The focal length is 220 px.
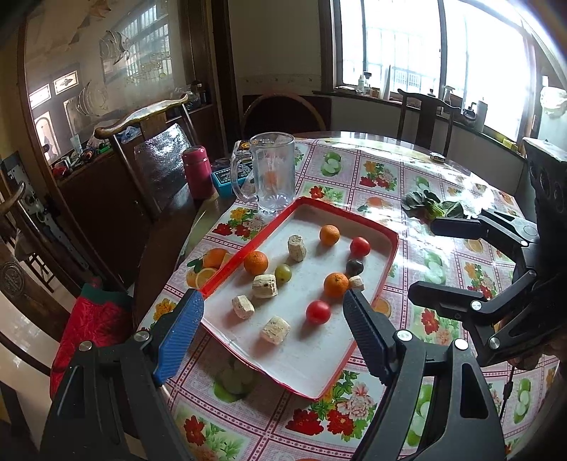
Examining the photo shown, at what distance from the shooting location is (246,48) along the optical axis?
1382 mm

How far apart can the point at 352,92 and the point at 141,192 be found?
1.563m

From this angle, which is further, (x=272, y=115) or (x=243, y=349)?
(x=272, y=115)

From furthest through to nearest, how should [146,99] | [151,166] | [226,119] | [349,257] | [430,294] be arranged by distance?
[226,119] > [146,99] > [151,166] > [349,257] > [430,294]

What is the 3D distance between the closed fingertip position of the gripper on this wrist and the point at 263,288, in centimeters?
15.2

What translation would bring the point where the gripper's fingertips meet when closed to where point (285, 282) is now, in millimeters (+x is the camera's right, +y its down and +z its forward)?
(18, 35, 178)

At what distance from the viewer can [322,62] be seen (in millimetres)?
1278

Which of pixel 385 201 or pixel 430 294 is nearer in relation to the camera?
pixel 430 294

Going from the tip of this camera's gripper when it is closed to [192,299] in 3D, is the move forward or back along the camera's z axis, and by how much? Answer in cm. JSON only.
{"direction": "back", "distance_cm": 2.9}

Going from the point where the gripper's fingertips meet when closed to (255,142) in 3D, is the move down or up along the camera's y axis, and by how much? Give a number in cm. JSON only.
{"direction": "up", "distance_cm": 19.7}

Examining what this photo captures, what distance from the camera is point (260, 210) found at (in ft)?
1.467

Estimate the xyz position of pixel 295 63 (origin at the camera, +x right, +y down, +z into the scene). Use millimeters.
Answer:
(179, -1370, 1368)

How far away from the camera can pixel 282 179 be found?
383mm

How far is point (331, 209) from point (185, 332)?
0.359 meters

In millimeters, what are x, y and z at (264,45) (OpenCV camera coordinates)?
(-76, -1583, 1330)

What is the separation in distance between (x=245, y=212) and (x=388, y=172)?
1.210ft

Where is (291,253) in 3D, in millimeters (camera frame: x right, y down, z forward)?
(29, 30, 337)

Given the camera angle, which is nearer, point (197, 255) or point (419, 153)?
point (197, 255)

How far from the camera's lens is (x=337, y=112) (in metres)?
1.486

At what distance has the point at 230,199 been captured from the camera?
19.29 inches

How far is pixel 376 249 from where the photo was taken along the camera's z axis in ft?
1.149

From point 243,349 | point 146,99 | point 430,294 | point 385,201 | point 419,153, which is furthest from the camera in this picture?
point 146,99

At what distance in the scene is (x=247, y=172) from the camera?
50.3 cm

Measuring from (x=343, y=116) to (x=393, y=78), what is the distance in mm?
582

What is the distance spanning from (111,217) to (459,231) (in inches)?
52.45

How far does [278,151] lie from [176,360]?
1.073 feet

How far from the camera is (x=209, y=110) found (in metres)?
1.406
